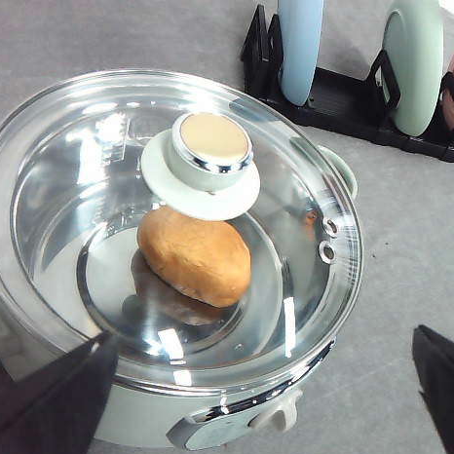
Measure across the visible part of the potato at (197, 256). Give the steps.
Actual span ≈ 8.8 cm
Edge pixels: (138, 236), (250, 274)
Apparent span = sqrt((250 - 138)^2 + (274 - 236)^2) = 118 px
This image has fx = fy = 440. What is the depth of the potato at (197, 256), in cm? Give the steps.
Depth = focal length * actual span / apparent span = 440 * 8.8 / 118 = 32.8 cm
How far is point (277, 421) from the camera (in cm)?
28.1
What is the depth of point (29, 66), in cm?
49.2
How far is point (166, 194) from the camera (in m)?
0.244
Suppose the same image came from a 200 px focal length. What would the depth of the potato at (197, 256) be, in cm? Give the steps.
Depth = focal length * actual span / apparent span = 200 * 8.8 / 118 = 14.9 cm
